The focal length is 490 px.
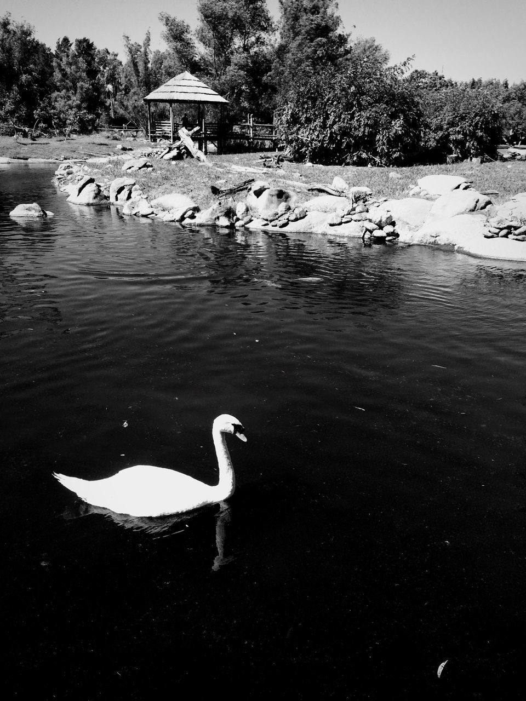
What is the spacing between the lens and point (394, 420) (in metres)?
6.62

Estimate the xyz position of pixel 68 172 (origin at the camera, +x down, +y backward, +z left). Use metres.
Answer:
(-12.28, -33.75, 13.45)

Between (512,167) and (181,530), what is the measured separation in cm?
2706

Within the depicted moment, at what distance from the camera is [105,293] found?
1158cm

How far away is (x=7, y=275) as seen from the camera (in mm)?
12688

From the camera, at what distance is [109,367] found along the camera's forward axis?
7.94 m

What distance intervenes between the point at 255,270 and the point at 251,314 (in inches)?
147

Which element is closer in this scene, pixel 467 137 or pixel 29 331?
pixel 29 331

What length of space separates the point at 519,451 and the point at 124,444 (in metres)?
4.84

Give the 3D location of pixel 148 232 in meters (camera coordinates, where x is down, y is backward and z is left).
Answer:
(-4.45, -18.44, 4.31)

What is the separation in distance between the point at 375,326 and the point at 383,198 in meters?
12.0

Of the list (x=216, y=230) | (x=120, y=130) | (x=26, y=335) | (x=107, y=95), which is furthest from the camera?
(x=107, y=95)

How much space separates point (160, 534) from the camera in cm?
471

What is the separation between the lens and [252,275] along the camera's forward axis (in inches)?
532

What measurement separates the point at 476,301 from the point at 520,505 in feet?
24.4

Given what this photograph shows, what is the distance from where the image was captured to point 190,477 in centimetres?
492

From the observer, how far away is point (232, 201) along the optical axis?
2075cm

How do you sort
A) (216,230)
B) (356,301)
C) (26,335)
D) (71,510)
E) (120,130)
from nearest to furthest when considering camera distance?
(71,510), (26,335), (356,301), (216,230), (120,130)

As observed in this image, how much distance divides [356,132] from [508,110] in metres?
19.2

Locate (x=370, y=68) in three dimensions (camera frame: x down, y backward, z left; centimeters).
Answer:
(-1609, -2784, -613)

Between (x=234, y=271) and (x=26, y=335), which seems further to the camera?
(x=234, y=271)

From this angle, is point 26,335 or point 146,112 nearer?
point 26,335

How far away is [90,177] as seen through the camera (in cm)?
2677
